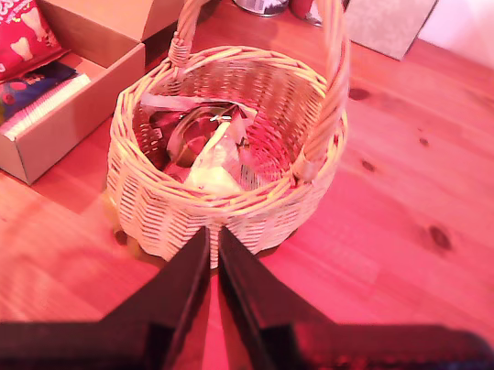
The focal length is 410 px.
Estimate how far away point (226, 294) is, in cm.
10.6
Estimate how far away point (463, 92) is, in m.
0.622
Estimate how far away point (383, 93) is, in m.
0.597
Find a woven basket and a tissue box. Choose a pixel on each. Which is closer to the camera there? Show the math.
Woven basket: at (297, 132), depth ≈ 45.8 cm
Tissue box: at (393, 1), depth ≈ 60.7 cm
Compare the depths: 45.8 < 60.7
Closer to the camera: woven basket
